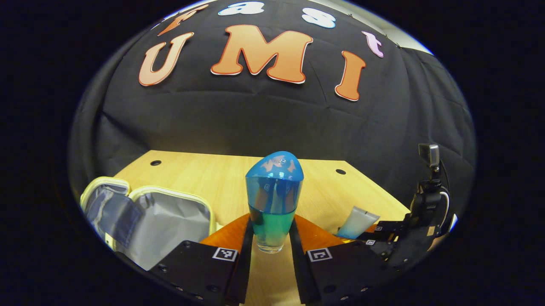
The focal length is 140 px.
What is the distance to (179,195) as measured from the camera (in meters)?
0.240

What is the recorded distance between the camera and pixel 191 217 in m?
0.243

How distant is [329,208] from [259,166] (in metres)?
0.368

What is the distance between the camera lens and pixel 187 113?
0.488 meters

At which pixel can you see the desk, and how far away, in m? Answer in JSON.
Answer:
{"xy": [213, 174], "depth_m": 0.464}

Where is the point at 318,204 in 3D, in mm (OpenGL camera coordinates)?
(144, -171, -377)

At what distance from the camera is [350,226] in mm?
208

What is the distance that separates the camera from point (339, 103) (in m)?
0.554

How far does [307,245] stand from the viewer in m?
0.077

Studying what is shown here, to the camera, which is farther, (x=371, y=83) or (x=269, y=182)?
(x=371, y=83)

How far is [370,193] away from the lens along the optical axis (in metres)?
0.458

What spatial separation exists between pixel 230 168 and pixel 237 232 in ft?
1.463

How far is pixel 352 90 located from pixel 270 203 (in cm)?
71.4

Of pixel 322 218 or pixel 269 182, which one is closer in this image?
pixel 269 182

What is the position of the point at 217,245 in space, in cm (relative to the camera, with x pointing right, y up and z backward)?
(-4.0, -7.5, -7.3)

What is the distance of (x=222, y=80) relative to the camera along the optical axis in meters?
0.448

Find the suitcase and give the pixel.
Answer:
(149,221)

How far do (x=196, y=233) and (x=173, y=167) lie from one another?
363mm

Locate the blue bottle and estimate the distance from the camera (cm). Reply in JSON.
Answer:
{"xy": [274, 199], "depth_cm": 9.1}
